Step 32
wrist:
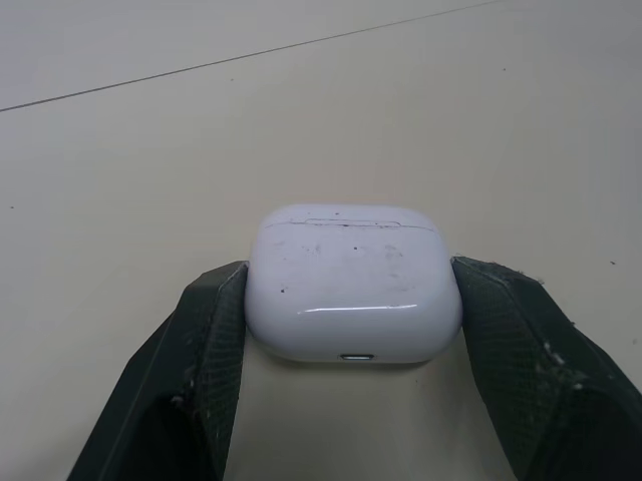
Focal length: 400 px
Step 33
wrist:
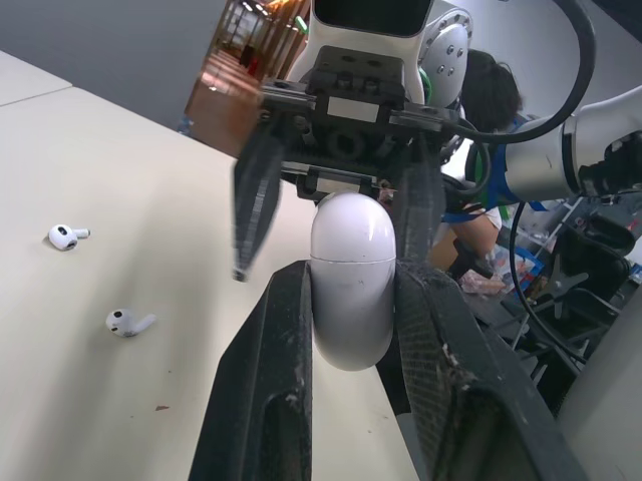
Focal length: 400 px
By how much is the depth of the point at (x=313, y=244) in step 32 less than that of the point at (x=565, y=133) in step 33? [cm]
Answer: 19.5
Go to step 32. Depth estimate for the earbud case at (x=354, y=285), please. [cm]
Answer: 8.6
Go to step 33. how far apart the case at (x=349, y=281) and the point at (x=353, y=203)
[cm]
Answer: 1.9
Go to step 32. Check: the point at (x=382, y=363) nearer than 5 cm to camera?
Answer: nope
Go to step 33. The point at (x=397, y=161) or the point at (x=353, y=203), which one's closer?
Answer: point at (x=353, y=203)
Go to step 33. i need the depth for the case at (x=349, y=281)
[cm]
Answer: 8.7
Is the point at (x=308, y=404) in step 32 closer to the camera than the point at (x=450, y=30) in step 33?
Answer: yep
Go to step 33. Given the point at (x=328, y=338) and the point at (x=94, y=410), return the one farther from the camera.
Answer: point at (x=94, y=410)
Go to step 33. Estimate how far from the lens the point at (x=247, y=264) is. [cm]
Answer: 11.5
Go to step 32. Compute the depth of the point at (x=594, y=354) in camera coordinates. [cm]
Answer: 6.1
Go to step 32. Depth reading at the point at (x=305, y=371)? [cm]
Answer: 10.1
